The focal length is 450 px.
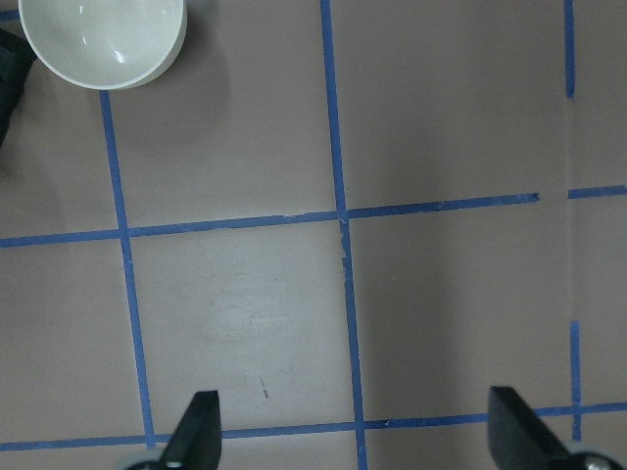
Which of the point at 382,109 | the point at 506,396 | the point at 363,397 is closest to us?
the point at 506,396

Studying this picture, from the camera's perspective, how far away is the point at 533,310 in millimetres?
491

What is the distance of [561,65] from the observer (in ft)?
1.51

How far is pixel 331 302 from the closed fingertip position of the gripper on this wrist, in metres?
0.34

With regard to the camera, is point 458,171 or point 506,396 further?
point 458,171

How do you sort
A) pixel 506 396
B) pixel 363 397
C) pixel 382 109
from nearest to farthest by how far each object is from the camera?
1. pixel 506 396
2. pixel 382 109
3. pixel 363 397

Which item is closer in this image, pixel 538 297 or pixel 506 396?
pixel 506 396

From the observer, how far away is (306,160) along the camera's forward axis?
48.0 cm

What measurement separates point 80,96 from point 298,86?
0.761ft

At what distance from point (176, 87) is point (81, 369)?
0.33 metres

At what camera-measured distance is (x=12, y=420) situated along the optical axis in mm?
522

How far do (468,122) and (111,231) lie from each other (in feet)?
1.31

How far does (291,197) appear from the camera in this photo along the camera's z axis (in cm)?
48.5

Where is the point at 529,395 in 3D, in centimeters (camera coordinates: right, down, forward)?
(23.6, 17.5, 50.2)

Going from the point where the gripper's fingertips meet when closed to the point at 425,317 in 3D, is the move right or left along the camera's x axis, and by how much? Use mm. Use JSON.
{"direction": "right", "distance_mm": 107}

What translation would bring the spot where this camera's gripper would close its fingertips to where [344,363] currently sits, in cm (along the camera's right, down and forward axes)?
(1.9, 8.3, 34.3)

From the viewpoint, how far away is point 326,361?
1.652ft

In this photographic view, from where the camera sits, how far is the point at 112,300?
0.50 m

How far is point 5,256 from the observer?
501 mm

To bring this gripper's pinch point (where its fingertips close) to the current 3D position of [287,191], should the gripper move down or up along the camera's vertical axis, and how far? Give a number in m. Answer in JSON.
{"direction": "up", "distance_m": 0.106}

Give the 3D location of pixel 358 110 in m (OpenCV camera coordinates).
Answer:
(0.044, -0.132, 0.473)

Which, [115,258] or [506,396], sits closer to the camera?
[506,396]

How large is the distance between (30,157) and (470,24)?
483 mm

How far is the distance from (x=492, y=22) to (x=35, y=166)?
19.80 inches

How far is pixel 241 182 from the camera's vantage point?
1.591ft

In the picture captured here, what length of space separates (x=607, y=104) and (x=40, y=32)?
56.2 centimetres

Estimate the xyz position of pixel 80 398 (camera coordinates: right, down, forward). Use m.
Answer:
(-0.268, 0.184, 0.517)
